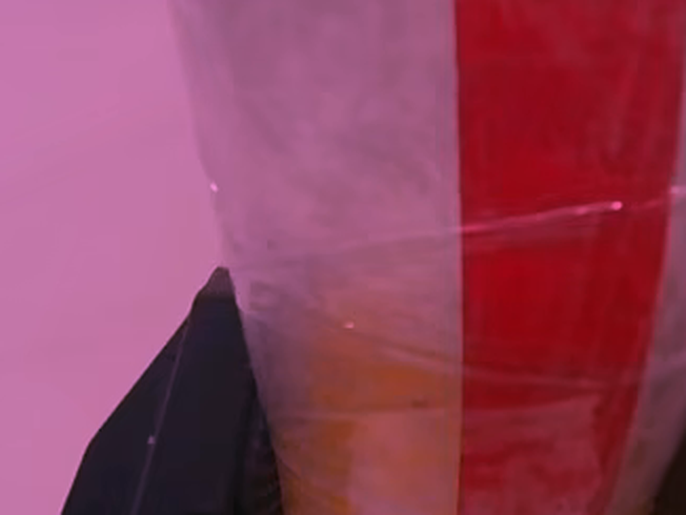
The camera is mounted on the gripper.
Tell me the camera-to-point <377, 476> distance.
66mm

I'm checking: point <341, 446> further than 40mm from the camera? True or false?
true

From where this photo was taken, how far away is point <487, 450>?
62mm

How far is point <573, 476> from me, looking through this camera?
63mm

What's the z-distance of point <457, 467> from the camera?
63mm

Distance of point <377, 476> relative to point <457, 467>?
7mm

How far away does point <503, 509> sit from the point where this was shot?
64mm

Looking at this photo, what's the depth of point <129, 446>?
63mm

